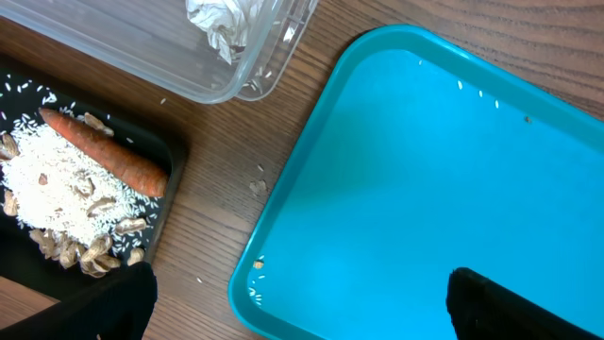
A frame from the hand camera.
The carrot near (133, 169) within 6 inches of the fingers' ends?
Answer: no
Q: lateral offset of the black tray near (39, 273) from the end effector's fingertips.
Answer: 10.5 inches to the left
From the tips of the fingers, how far forward along the approach axis is the black tray?
Answer: approximately 6.2 inches
